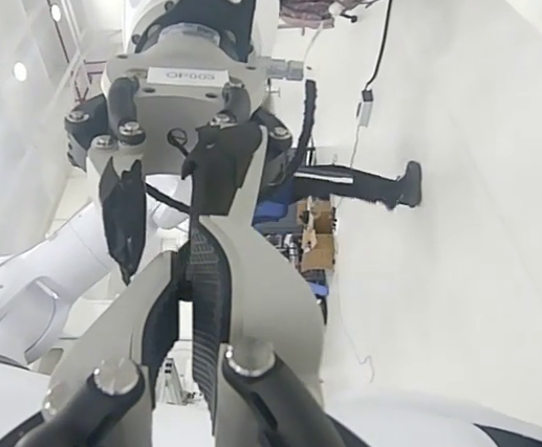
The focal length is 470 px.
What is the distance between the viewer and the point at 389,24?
3.212 m

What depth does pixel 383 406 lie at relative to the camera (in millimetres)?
425

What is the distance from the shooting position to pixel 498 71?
194.5cm

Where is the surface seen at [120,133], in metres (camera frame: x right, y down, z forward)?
(-0.059, -0.034, 0.174)

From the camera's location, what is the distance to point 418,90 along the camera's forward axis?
8.899ft

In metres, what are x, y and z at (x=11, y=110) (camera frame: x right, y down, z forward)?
(-3.527, -1.520, 5.795)

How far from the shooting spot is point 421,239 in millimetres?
2655

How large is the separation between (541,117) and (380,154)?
67.52 inches

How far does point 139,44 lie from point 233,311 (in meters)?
0.201

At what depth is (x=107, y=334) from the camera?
0.090 metres

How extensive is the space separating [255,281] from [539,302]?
1.795 m

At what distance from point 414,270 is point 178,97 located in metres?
2.714

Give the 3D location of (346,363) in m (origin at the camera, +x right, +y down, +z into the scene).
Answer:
(0.626, 1.290, 4.365)

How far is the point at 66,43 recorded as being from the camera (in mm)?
6936

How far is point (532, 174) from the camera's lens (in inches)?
67.86

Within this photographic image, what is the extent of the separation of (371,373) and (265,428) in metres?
3.707

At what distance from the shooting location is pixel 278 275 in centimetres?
10.4
